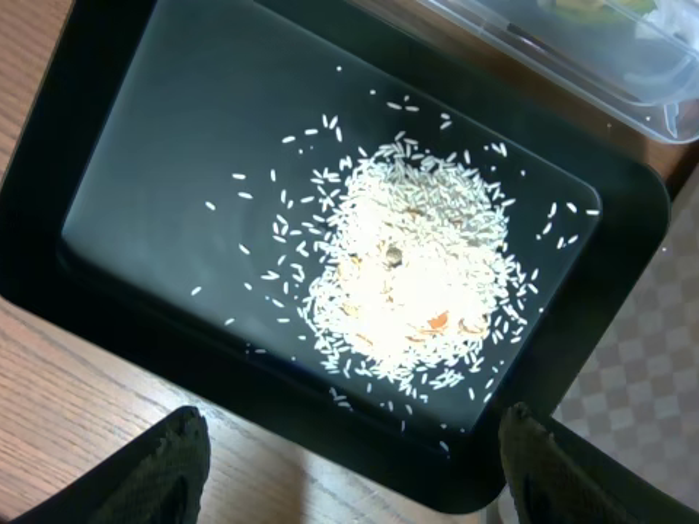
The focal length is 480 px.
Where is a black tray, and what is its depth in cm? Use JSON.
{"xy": [105, 240], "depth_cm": 25.1}
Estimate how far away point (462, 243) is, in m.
0.244
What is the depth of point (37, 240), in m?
0.238
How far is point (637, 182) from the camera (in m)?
0.214
